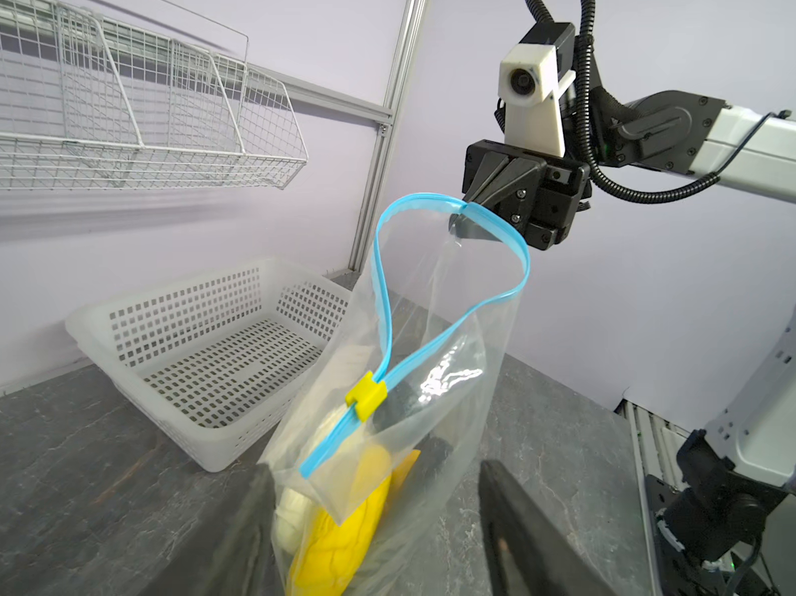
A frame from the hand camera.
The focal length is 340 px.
Query: You're looking through the wrist camera. How would you move to aim straight at the light-blue zipper located at (521, 256)?
Result: right: 104 mm / up: 5 mm
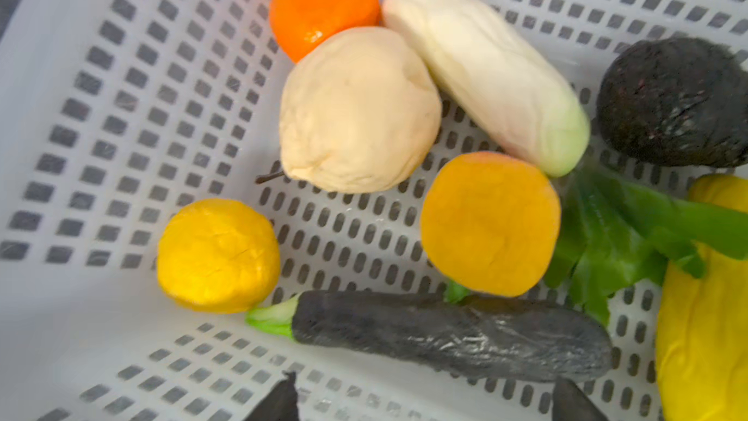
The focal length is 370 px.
Query: You're looking through the wrist camera. How would you move to aim straight at the food located at (359, 109)?
Result: left: 24 mm / up: 48 mm
